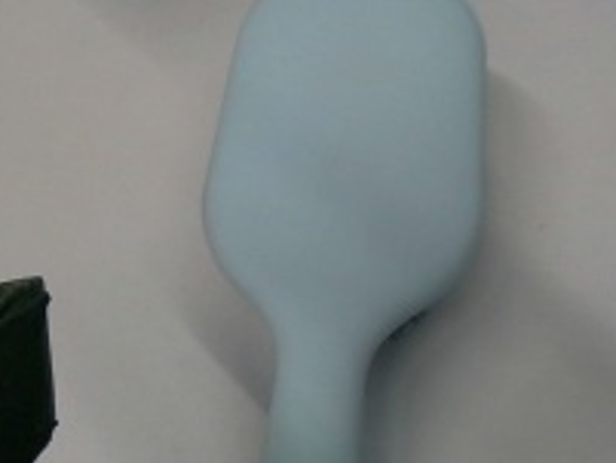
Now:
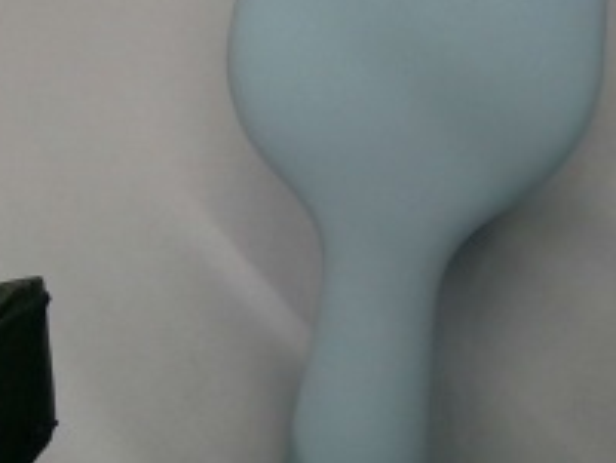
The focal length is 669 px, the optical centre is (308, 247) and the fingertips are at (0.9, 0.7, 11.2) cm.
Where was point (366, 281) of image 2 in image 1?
[310, 371]
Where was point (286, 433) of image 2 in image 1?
out of view
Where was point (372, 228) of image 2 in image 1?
[314, 329]
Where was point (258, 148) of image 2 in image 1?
[220, 266]
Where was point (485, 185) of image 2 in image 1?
[403, 282]
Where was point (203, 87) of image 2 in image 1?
[182, 228]
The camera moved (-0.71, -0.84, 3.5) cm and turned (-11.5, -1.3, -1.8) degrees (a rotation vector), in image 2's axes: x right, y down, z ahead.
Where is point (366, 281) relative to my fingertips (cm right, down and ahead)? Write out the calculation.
Match in image 1: (310, 371)
Lens distortion: small
Corrected for the turn = (310, 371) rotated by (11.5, 1.3, 1.8) degrees = (323, 236)
Disparity in y = 236 − 281 = -45 px
Pixels from centre = 236 − 247 = -11 px
Depth = (focal length × move down − pixels from centre × move ahead) / disparity = (669 × (-0.84) − (-11) × 3.5) / (-45) = (-561.96 − (-38.5)) / (-45) = -523.46 / (-45) = 11.6 cm
Right of the camera = (x − centre x) × depth / focal length = (366 − 308) × 11.6 / 669 = 1.0 cm
Down from the camera = (y − centre y) × depth / focal length = (281 − 247) × 11.6 / 669 = 0.6 cm
Offset = (right, down, depth) − fingertips = (1.0, 0.6, 11.6) − (0.9, 0.7, 11.2) = (0.1, -0.1, 0.4) cm
If I closed now, would that point be between the fingertips? yes
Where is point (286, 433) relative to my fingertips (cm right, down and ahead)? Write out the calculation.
Match in image 1: out of view, so can't triangulate
Depth by eye ≈ 13.5 cm
Right of the camera = (x − centre x) × depth / focal length = (286 − 308) × 13.5 / 669 = -0.4 cm
Down from the camera = (y − centre y) × depth / focal length = (433 − 247) × 13.5 / 669 = 3.8 cm
Offset = (right, down, depth) − fingertips = (-0.4, 3.8, 13.5) − (0.9, 0.7, 11.2) = (-1.3, 3.1, 2.3) cm
If I closed now, would that point be between the fingertips? no
